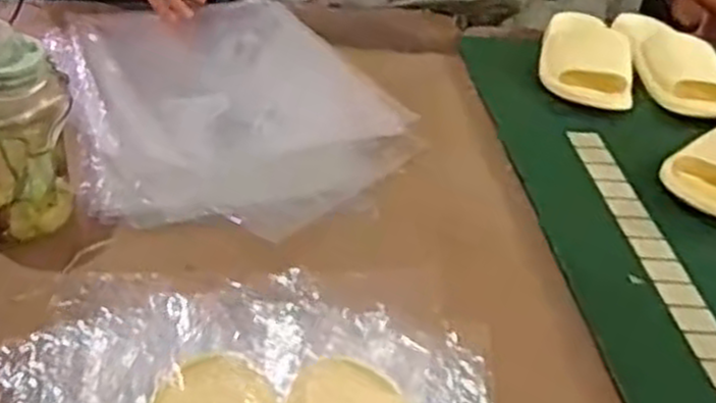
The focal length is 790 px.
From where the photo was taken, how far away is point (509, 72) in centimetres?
111.6

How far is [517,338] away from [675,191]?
0.317 m

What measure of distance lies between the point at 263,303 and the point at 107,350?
146mm

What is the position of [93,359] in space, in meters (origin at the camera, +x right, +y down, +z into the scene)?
(-0.215, 0.129, 0.632)

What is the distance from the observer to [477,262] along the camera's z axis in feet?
2.593

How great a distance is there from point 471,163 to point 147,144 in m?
0.380

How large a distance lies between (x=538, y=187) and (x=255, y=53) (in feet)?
1.294

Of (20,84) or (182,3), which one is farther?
(182,3)

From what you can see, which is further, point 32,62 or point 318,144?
point 318,144

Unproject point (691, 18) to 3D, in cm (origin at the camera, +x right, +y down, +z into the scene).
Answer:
(59.4, -33.6, 154.8)

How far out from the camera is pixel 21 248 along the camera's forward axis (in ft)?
2.426

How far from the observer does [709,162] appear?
96.1 centimetres

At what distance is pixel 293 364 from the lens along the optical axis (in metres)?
0.677

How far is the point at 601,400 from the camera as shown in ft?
2.449

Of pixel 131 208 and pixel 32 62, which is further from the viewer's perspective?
pixel 131 208

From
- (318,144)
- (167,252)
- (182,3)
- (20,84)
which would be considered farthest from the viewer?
(182,3)

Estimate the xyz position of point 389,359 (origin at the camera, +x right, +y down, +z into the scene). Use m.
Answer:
(0.023, 0.129, 0.686)

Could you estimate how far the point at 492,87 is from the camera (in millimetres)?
1089

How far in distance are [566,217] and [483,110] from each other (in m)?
0.195

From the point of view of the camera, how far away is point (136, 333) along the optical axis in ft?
2.161

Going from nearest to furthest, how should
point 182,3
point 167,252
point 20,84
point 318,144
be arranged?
point 20,84, point 167,252, point 318,144, point 182,3

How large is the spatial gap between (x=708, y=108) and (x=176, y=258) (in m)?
0.717

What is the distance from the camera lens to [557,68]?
108.3 centimetres
